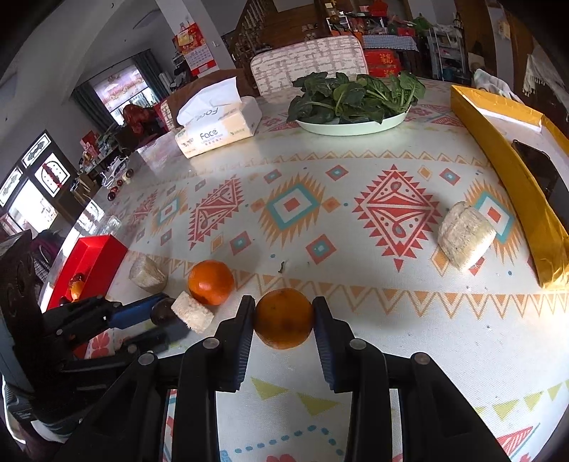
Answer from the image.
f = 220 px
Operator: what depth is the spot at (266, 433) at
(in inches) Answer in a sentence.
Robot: The distance between the lens and the spot at (266, 433) is 3.6 inches.
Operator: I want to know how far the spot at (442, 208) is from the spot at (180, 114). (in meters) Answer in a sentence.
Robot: The segment joining the spot at (442, 208) and the spot at (180, 114) has a length of 0.417 meters.
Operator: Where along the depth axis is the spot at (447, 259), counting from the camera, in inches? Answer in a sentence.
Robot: The camera sees the spot at (447, 259) at a depth of 4.6 inches.
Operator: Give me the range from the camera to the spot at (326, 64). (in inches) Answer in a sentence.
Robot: The range from the camera to the spot at (326, 64) is 21.5 inches.
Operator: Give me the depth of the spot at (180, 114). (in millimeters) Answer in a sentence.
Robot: The camera is separated from the spot at (180, 114) by 316 millimeters.
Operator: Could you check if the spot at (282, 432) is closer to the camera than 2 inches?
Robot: no
